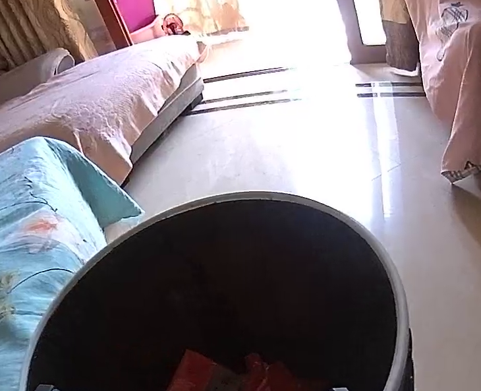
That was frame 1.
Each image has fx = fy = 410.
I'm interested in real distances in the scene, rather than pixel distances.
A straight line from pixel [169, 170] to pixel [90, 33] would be 153.8cm long.
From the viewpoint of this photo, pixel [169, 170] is 152.5cm away.
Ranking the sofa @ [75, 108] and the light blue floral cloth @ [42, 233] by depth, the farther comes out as the sofa.
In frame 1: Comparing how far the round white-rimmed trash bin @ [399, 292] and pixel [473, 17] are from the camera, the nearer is the round white-rimmed trash bin @ [399, 292].
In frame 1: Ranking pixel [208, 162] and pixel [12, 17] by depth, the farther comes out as pixel [12, 17].
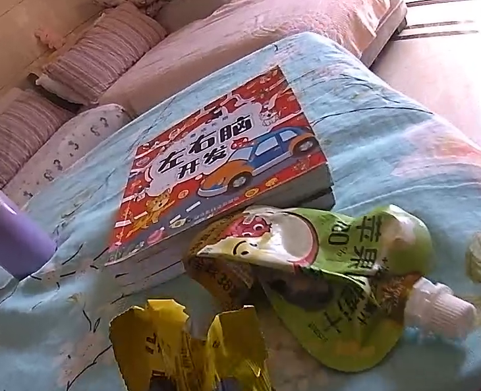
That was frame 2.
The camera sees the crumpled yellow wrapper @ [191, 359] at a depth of 11.0cm.
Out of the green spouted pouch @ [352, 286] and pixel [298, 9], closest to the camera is the green spouted pouch @ [352, 286].
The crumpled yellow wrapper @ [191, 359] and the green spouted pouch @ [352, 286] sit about 8.1cm from each other.
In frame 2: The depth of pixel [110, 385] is 21.7cm.
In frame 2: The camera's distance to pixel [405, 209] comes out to 19.1cm.
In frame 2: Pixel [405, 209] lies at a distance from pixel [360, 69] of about 22.3cm.
